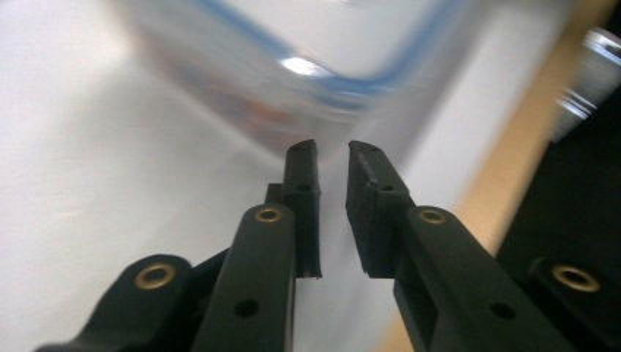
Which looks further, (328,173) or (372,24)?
(372,24)

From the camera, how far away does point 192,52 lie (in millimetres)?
157

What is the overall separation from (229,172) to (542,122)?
0.612ft

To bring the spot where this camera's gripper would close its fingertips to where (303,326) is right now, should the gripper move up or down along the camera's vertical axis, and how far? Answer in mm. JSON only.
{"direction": "down", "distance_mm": 54}

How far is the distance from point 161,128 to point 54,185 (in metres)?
0.045

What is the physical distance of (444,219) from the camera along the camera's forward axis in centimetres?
7.6

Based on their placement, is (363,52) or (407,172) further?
(363,52)

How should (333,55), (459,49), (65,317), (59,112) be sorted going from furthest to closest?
(459,49), (333,55), (59,112), (65,317)

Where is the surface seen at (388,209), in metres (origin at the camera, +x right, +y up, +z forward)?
(0.020, -0.008, 0.083)

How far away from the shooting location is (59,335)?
0.338 feet

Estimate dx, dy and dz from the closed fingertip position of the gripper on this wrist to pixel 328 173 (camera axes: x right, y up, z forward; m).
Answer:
(-0.002, 0.003, 0.029)

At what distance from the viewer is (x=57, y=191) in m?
0.120

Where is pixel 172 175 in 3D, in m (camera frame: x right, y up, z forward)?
(-0.057, 0.000, 0.131)

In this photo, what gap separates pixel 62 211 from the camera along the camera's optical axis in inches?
4.62

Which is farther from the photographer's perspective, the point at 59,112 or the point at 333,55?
the point at 333,55

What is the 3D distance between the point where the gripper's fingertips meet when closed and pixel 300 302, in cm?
4.9

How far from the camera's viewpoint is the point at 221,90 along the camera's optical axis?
0.499ft

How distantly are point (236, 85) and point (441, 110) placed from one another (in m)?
0.110

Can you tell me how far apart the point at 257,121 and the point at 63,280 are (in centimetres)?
9.5

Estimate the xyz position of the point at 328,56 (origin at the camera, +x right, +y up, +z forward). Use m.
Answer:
(0.010, 0.066, 0.174)

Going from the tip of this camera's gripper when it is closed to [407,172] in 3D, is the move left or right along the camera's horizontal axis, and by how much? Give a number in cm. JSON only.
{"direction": "right", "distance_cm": 3.7}

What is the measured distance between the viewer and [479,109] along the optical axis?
18.2 cm

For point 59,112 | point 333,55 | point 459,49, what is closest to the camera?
point 59,112

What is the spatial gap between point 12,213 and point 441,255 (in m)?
0.143

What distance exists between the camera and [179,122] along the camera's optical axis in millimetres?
141

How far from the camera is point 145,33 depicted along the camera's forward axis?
0.511ft

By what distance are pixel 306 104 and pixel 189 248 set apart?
0.278 ft
